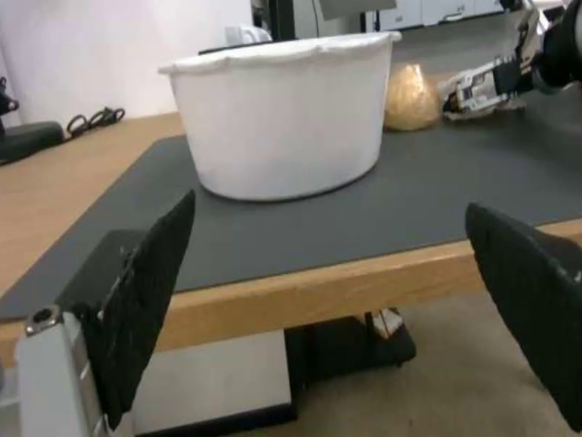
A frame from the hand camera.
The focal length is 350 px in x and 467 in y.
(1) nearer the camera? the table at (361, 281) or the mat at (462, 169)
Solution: table
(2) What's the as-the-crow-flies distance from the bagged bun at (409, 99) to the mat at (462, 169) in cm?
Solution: 12.8
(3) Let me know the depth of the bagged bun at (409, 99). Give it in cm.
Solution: 41.3
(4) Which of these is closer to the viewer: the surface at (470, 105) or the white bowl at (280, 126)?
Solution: white bowl at (280, 126)
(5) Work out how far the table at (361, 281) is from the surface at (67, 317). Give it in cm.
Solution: 16.2
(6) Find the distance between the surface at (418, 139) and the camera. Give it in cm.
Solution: 39.0
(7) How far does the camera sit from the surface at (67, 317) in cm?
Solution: 7.6
